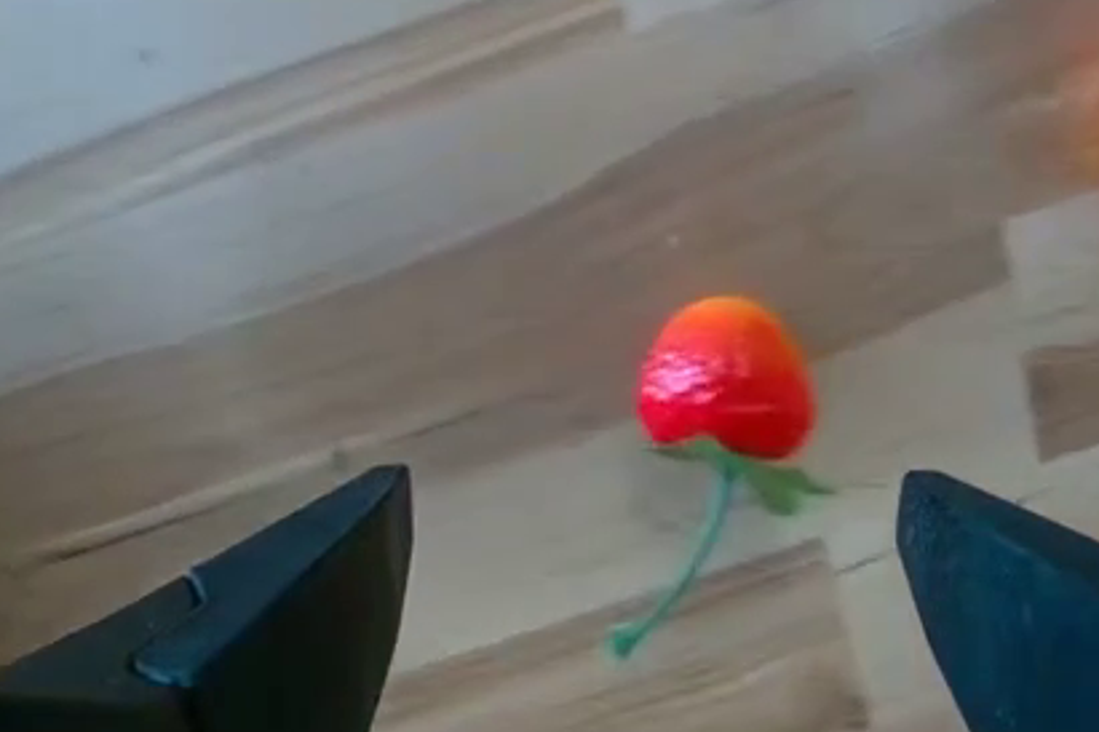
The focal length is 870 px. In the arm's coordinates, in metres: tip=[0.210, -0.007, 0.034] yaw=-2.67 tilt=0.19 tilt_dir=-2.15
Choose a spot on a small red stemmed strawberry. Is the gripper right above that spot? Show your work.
Small red stemmed strawberry: at (728, 378)
Spot straight below the gripper: (602, 432)
Gap right in the picture ≈ 0.015 m
Gap up in the picture ≈ 0.012 m
Picture right, in the arm's axes = (cos(yaw), sin(yaw)) = (cos(-2.67), sin(-2.67)) = (-0.891, -0.454)
Picture up, in the arm's axes = (-sin(yaw), cos(yaw)) = (0.454, -0.891)
Move = gap right · picture right + gap up · picture up = 0.015 · (-0.891, -0.454) + 0.012 · (0.454, -0.891) = (-0.008, -0.018) m
Goal = tip + move = (0.210, -0.007) + (-0.008, -0.018) = (0.202, -0.025) m
Distance to move = √((-0.008)² + (-0.018)²) = 0.01970 m
Lined up (within 0.02 m)? 0.01970 < 0.02, so yes
